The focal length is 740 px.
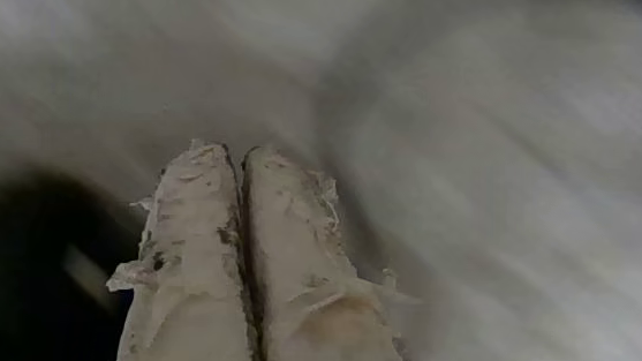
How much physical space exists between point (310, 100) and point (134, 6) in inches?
4.12

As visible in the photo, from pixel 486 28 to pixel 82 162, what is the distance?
0.275 metres

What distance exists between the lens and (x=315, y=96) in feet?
1.309

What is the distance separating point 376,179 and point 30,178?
250mm

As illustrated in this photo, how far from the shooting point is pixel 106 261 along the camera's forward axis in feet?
1.704

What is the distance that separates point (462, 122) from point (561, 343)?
239 mm

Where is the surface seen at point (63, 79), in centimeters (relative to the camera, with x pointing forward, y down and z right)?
(41.9, -6.0, -15.0)

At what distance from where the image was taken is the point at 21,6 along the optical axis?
0.378 metres

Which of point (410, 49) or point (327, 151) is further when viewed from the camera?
point (327, 151)

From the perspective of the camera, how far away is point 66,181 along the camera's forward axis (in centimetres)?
51.1

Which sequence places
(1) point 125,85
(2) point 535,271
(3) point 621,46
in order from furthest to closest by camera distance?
(2) point 535,271
(1) point 125,85
(3) point 621,46

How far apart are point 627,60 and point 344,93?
126 mm

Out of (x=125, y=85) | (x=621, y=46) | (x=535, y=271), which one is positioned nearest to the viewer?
(x=621, y=46)

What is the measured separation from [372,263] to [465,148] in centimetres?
13.4

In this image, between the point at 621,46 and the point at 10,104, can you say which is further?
the point at 10,104

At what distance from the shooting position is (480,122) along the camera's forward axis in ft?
1.298

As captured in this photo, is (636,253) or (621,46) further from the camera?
(636,253)

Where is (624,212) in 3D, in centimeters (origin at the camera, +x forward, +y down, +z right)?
(43.1, 1.8, 15.7)

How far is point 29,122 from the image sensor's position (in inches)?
18.18

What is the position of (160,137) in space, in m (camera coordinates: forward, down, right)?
(0.449, -0.026, -0.099)

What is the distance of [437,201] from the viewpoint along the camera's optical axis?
17.86 inches

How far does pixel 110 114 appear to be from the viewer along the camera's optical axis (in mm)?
441

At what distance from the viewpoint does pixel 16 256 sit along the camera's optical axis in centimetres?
48.9
